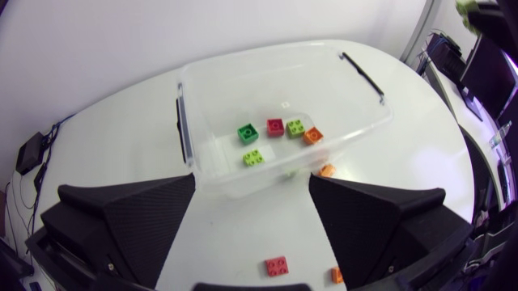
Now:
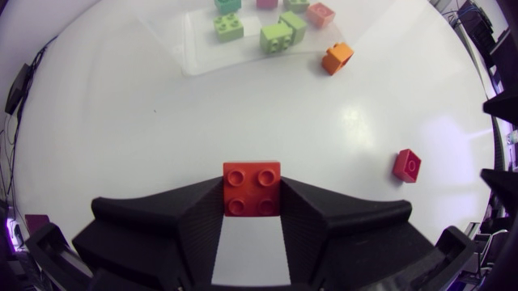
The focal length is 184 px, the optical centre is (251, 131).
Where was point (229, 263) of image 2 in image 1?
out of view
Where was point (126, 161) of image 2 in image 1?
[196, 256]
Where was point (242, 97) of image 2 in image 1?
[270, 211]
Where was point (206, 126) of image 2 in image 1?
[252, 232]
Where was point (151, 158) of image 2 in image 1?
[217, 254]
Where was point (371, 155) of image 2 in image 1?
hidden
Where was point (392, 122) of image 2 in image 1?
hidden
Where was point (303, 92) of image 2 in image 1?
[306, 202]
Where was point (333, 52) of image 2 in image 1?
[322, 174]
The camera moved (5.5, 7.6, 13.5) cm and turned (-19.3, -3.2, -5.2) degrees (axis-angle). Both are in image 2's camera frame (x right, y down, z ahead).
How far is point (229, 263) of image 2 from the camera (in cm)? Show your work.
In image 1: out of view, so can't triangulate
Estimated depth ≈ 15.4 cm
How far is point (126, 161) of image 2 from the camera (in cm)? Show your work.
In image 1: (196, 256)
Lens distortion: too large to triangulate
Estimated depth ≈ 18.2 cm
